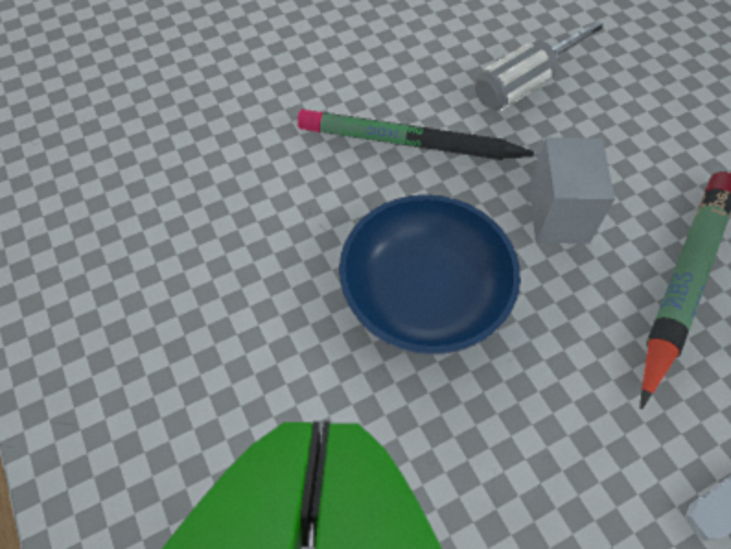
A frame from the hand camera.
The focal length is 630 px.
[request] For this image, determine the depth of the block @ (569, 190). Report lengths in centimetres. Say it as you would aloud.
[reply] Twenty-nine centimetres
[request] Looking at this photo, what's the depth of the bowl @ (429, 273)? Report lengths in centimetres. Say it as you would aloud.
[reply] Thirty-one centimetres
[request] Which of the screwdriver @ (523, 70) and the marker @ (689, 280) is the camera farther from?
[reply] The screwdriver
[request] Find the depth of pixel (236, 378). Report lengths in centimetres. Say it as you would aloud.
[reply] Twenty-nine centimetres
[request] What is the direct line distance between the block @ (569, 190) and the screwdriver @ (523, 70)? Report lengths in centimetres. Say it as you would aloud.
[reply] Ten centimetres
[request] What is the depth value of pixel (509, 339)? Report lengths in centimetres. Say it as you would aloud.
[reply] Thirty centimetres
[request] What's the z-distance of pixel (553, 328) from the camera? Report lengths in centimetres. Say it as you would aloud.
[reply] Thirty centimetres
